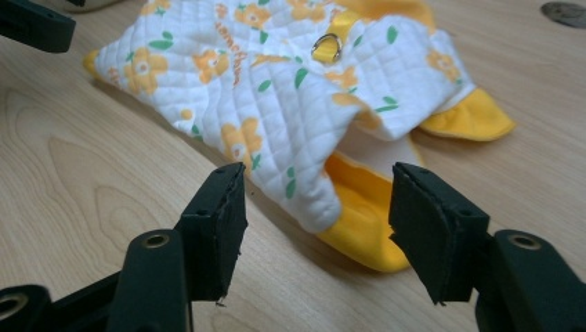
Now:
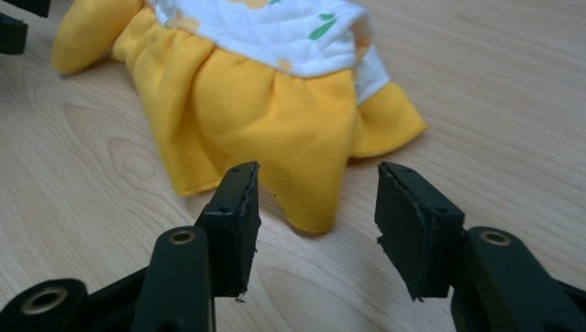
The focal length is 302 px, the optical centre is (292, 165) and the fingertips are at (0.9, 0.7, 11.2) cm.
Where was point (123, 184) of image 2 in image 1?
[108, 245]
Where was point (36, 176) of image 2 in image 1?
[7, 224]
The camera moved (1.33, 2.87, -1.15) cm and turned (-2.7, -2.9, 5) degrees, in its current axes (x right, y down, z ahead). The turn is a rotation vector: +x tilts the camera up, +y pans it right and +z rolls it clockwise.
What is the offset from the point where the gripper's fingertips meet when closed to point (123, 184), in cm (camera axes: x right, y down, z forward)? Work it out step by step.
Match in image 1: (108, 245)
Lens distortion: small
Without the rotation = (108, 245) rotated by (2.7, 2.9, -5) degrees = (137, 242)
Disparity in y = 242 - 184 = 58 px
Pixels from centre = 242 - 165 = 77 px
Depth = (focal length * move down - pixels from centre * move ahead) / disparity = (302 * 2.87 - 77 * (-1.15)) / 58 = (866.74 - (-88.55)) / 58 = 955.29 / 58 = 16.5 cm
Right of the camera = (x - centre x) * depth / focal length = (123 - 292) * 16.5 / 302 = -9.2 cm
Down from the camera = (y - centre y) * depth / focal length = (184 - 165) * 16.5 / 302 = 1.0 cm
From the fingertips = (right, down, depth) - fingertips = (-9.2, 1.0, 16.5) - (0.9, 0.7, 11.2) = (-10.1, 0.3, 5.3) cm
If I closed now, would that point be between the fingertips? no
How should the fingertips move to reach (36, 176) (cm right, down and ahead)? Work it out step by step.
Match in image 1: (7, 224)
Lens distortion: small
Without the rotation = (7, 224) rotated by (2.7, 2.9, -5) degrees = (42, 230)
Disparity in y = 230 - 176 = 54 px
Pixels from centre = 230 - 165 = 65 px
Depth = (focal length * move down - pixels from centre * move ahead) / disparity = (302 * 2.87 - 65 * (-1.15)) / 54 = (866.74 - (-74.75)) / 54 = 941.49 / 54 = 17.4 cm
Right of the camera ≈ -14.9 cm
Down from the camera ≈ 0.6 cm
From the fingertips = (right, down, depth) - fingertips = (-14.9, 0.6, 17.4) - (0.9, 0.7, 11.2) = (-15.8, -0.1, 6.2) cm
If I closed now, would that point be between the fingertips? no
